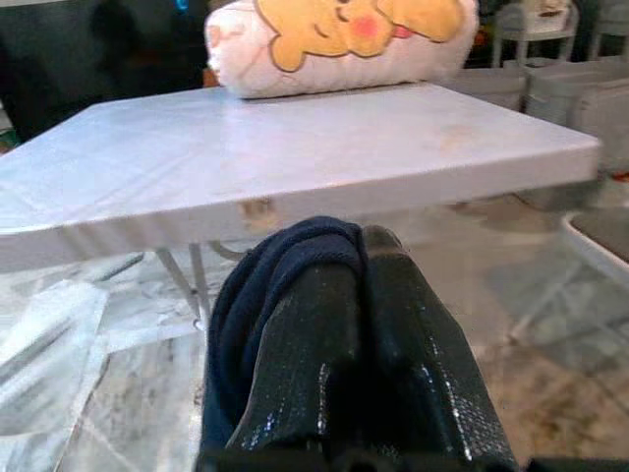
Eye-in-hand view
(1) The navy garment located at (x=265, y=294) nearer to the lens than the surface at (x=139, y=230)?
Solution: Yep
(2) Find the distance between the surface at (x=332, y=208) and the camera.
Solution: 40.9 cm or so.
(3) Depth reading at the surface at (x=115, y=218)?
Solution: Maybe 36.7 cm.
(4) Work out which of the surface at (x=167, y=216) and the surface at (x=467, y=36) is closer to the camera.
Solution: I'd say the surface at (x=167, y=216).
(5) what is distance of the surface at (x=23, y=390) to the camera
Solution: That's 109.1 cm.
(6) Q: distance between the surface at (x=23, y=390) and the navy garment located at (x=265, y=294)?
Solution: Just about 134.9 cm.
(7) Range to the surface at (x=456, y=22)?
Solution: The surface at (x=456, y=22) sits about 73.9 cm away.
